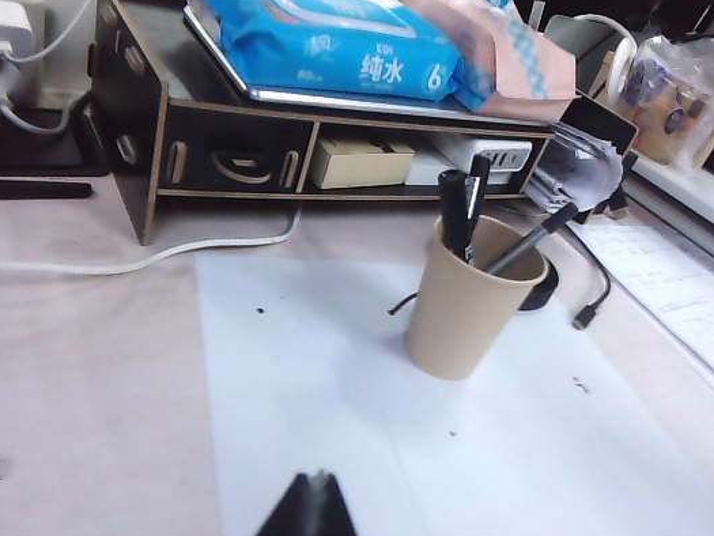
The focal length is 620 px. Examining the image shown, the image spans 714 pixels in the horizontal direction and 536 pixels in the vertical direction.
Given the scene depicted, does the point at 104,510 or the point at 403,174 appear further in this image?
the point at 403,174

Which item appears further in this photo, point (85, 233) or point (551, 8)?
point (551, 8)

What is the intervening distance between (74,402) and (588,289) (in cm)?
43.8

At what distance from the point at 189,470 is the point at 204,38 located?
308mm

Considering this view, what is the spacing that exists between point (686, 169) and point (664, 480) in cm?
50.4

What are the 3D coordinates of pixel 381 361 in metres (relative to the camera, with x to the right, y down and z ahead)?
(0.016, 0.061, 0.408)

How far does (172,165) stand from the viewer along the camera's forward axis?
40.6 centimetres

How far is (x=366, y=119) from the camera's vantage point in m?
0.454

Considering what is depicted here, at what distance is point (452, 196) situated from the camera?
344 mm

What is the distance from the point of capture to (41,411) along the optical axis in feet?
1.019

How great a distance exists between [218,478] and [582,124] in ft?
1.800

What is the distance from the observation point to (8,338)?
34.1cm

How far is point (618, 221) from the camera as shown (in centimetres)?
72.3

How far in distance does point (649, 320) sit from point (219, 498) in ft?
1.377

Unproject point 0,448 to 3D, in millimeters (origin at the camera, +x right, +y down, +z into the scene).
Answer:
(-161, 82, 290)

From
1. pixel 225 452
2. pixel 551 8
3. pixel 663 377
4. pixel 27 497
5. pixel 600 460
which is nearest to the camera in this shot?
pixel 27 497

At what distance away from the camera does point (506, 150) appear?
1.807ft

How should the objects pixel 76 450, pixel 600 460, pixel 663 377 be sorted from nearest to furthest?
pixel 76 450, pixel 600 460, pixel 663 377

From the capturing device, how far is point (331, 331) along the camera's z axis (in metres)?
0.418

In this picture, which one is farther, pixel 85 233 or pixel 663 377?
pixel 663 377

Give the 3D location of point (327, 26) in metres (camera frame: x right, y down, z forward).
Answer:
(-0.020, -0.165, 0.419)

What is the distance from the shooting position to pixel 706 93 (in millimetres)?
711

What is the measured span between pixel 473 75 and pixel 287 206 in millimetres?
190
